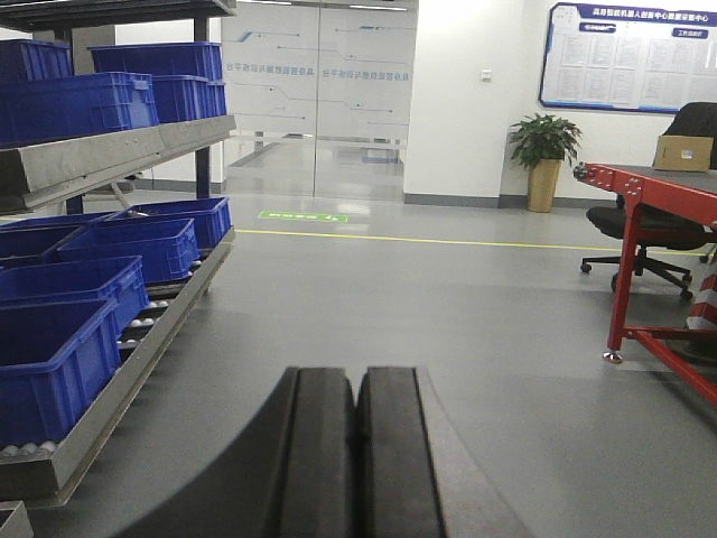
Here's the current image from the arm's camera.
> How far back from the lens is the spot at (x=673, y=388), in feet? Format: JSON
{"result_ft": 7.0}
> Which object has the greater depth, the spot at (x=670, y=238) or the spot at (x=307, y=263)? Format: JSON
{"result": "spot at (x=307, y=263)"}
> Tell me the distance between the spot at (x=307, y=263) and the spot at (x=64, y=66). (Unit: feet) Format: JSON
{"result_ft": 6.2}
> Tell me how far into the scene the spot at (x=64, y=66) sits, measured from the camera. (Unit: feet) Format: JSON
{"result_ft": 6.0}
